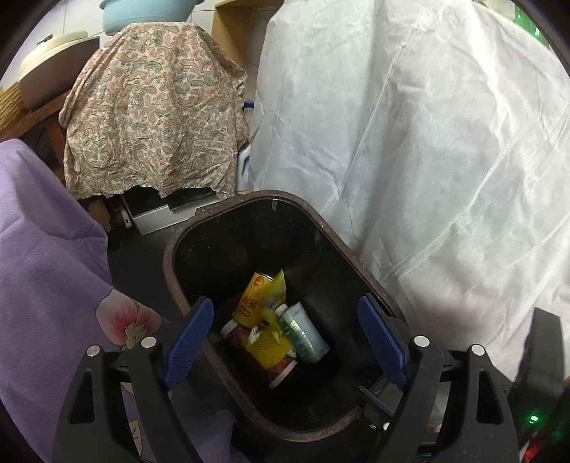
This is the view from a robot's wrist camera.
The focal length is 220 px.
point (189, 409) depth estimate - 0.212 m
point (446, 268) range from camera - 0.174 m
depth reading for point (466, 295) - 0.152 m
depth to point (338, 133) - 0.281 m
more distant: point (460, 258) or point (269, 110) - point (269, 110)
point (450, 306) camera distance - 0.167 m
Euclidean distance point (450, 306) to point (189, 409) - 0.347 m
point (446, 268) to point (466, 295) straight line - 0.036 m
